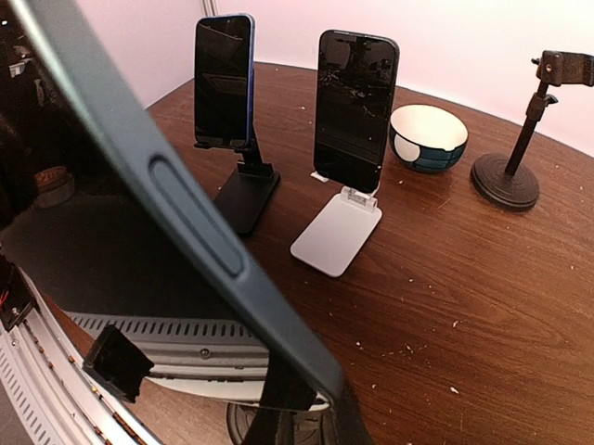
Check whether the distance from the camera to the spot at (336, 91) is below 0.4 meters. Return a boolean. True
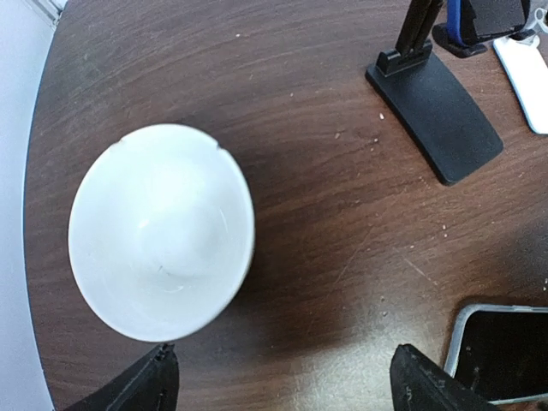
Check whether the distance from the camera to the spot at (291, 31) is below 0.36 meters. Return a boolean. True
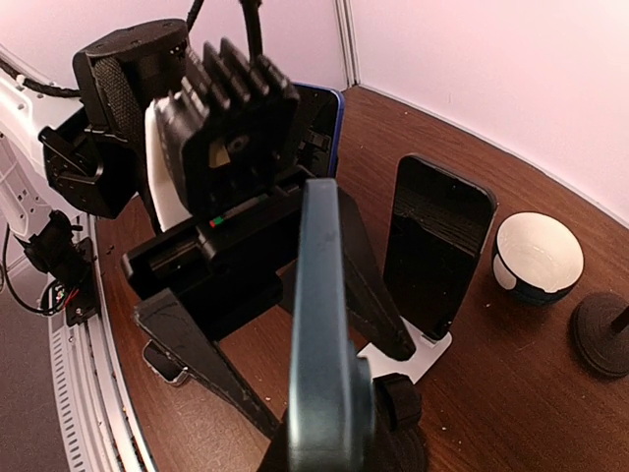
Check whether the distance from the camera to the spot at (170, 390) is below 0.7 meters. Return a boolean. True
